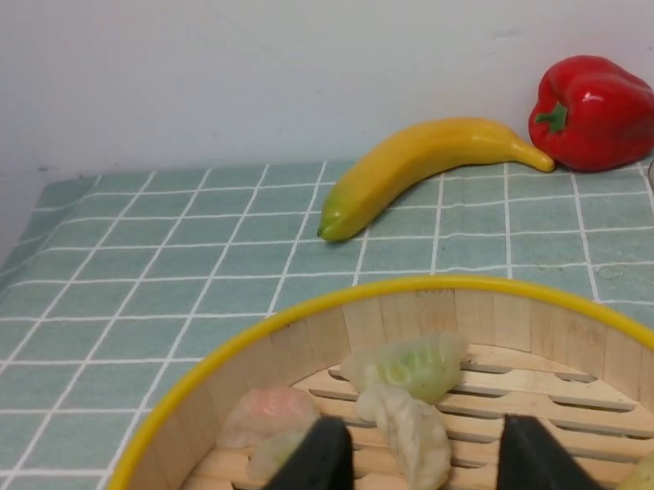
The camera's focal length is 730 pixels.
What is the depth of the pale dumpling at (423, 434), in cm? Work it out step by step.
True size ≈ 2.3 cm
Opposite edges: (390, 451), (443, 425)
Apparent size = √((443 - 390)² + (451 - 425)²) = 59 px
Depth = focal length × true size / apparent size = 730 × 2.3 / 59 = 28.5 cm
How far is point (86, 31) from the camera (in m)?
0.507
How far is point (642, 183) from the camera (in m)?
0.476
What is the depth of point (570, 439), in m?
0.301
